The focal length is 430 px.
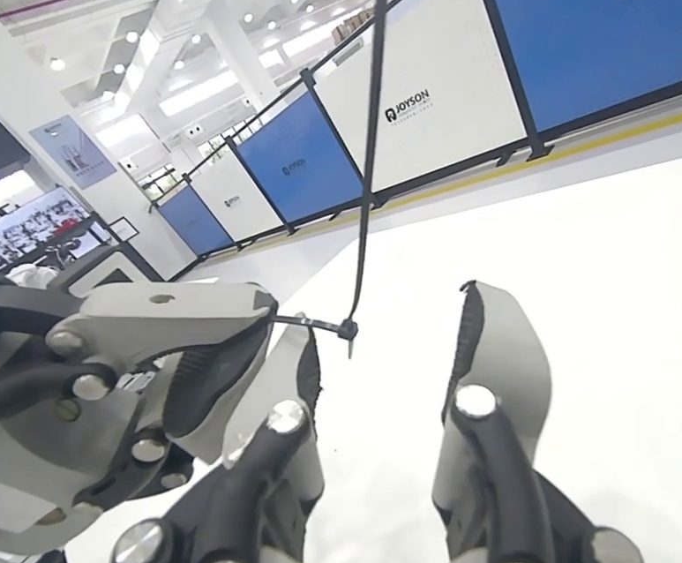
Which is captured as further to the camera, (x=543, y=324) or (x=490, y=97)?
(x=490, y=97)

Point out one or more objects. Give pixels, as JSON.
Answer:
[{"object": "thin black zip tie", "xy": [370, 145]}]

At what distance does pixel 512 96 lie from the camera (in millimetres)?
2214

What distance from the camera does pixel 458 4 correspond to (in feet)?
7.077

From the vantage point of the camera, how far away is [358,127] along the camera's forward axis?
2950 millimetres

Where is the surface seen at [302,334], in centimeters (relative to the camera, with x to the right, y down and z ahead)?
(-0.9, 1.5, 11.3)

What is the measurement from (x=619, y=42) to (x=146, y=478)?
94.83 inches

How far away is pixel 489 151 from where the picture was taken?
8.152 ft

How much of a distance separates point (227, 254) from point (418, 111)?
2746 mm

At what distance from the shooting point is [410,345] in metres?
0.357

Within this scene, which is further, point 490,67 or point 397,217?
point 397,217

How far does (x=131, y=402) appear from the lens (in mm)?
146

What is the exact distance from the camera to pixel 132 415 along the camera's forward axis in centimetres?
14.1

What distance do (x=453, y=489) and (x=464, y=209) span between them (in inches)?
90.87

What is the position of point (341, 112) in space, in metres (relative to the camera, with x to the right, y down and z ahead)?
(0.053, -1.182, 2.973)

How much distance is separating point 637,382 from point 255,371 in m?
0.213

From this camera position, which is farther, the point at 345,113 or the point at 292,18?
the point at 292,18

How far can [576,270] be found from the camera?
31.1 cm
